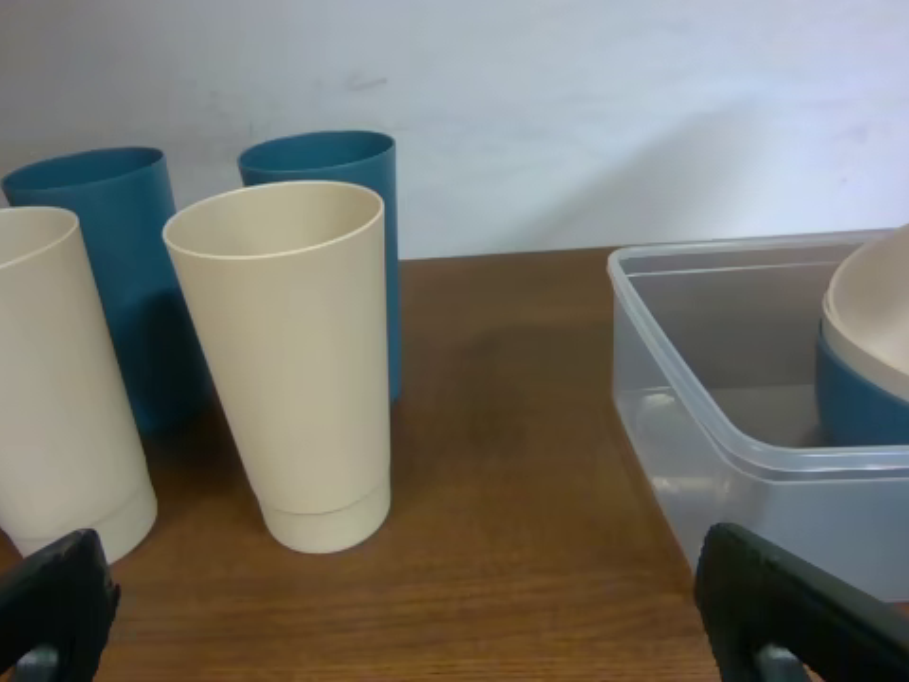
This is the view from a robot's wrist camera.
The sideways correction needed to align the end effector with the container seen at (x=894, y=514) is 7.1 inches to the right.
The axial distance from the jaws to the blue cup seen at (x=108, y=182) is 10.1 inches.
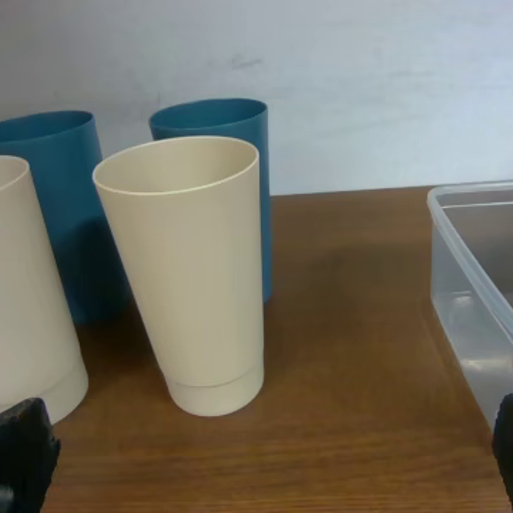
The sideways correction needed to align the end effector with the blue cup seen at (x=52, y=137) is 6.3 inches to the left.
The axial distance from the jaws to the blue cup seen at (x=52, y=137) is 10.1 inches.
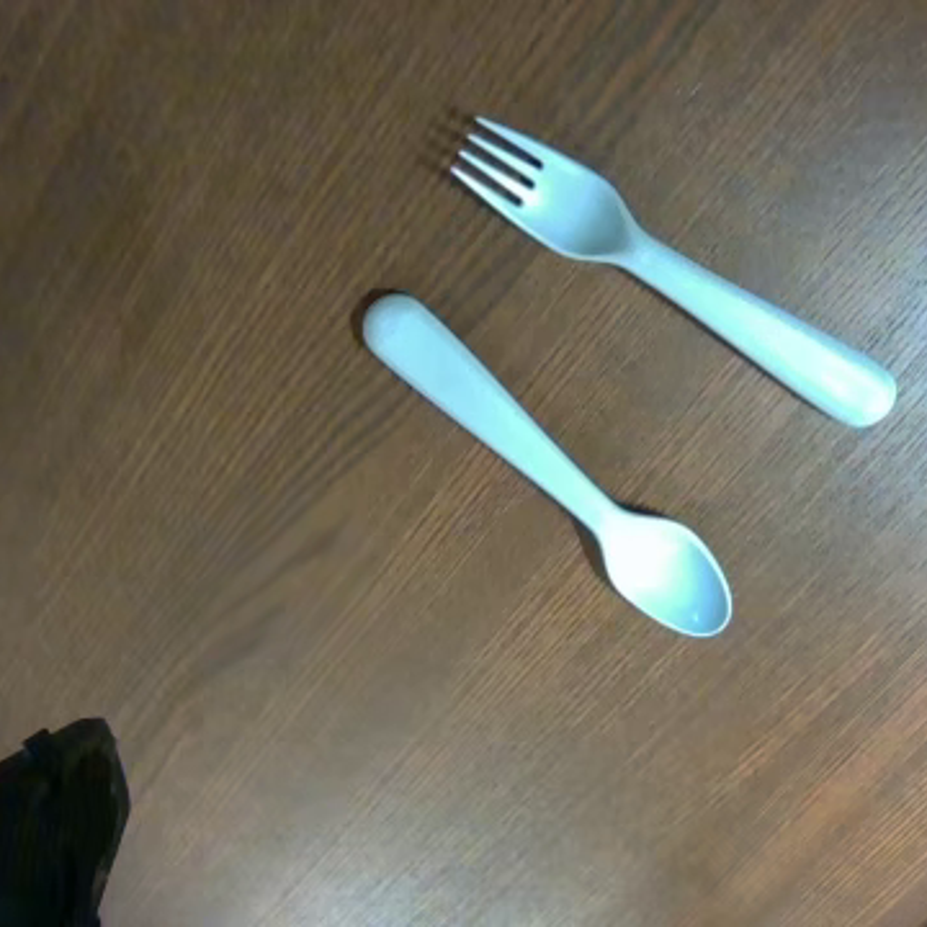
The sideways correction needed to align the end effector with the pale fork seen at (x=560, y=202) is 0.4 inches to the right.
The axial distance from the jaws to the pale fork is 7.4 inches.
